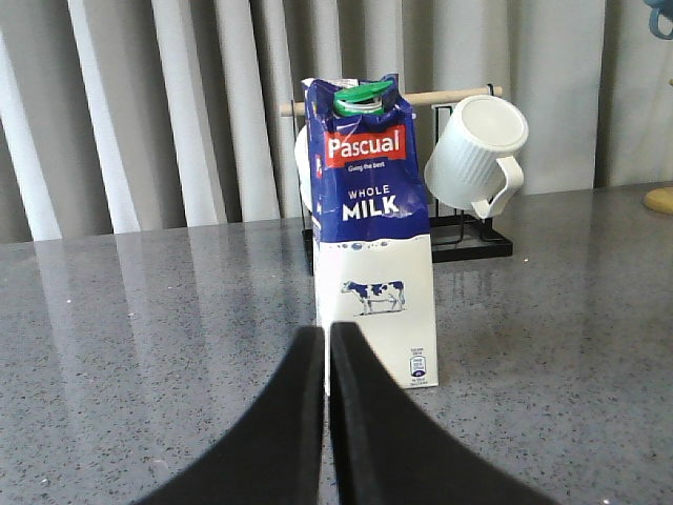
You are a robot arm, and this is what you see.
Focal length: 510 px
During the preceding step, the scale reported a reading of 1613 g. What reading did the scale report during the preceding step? 1613 g
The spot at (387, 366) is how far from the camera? 0.33 meters
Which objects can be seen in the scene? The scene contains a carton of Pascual whole milk, white mugs on a rack with a black base, a speckled grey worktop, a pale curtain and a dark gripper.
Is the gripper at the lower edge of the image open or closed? It appears closed.
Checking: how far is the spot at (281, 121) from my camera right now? 0.73 meters
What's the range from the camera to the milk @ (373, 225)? 0.30 meters
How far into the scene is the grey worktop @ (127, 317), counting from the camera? 0.48 meters
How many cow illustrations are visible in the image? There is one cow illustration visible.
